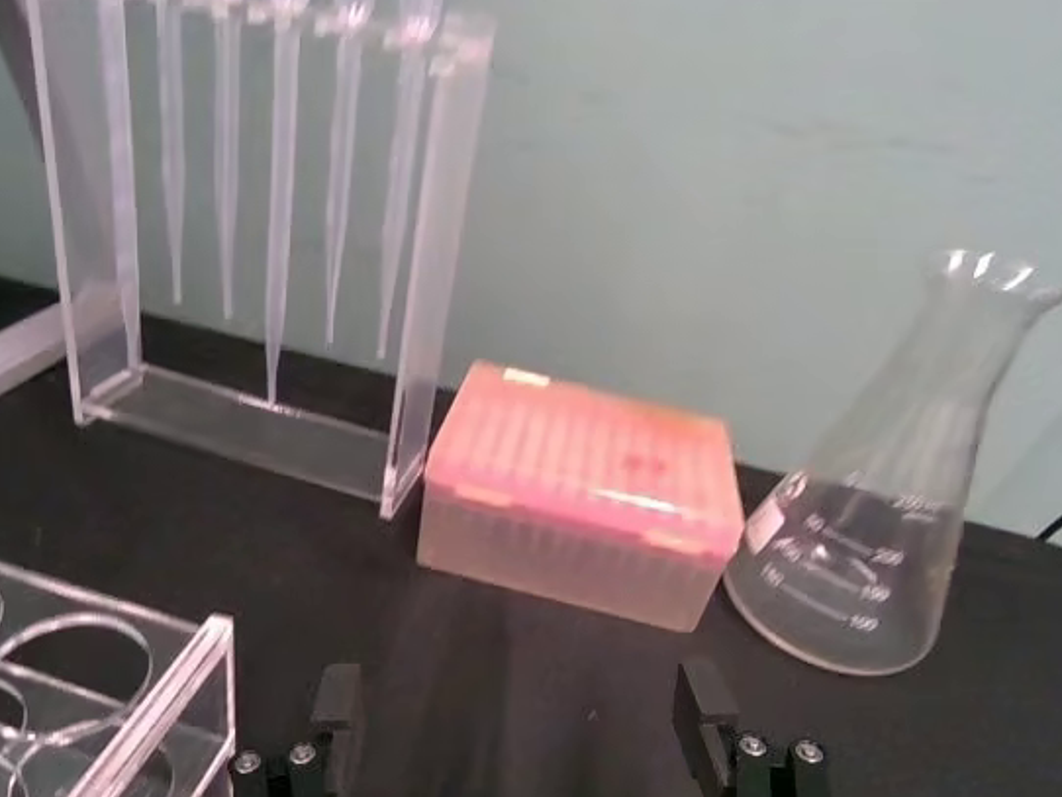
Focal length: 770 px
Q1. Looking at the pink tip box at [584, 488], how wide is it (m)?
A1. about 0.118 m

Q2. Using depth, how far is the conical flask at [874, 533] from the pink tip box at [584, 488] (m)?
A2. about 0.102 m

Q3. How far away does the pink tip box at [584, 488] sit from the point where this was shot (m)?
A3. about 0.284 m

Q4. In this picture, how far from the camera is the conical flask at [874, 533] (m)?
A4. about 0.269 m

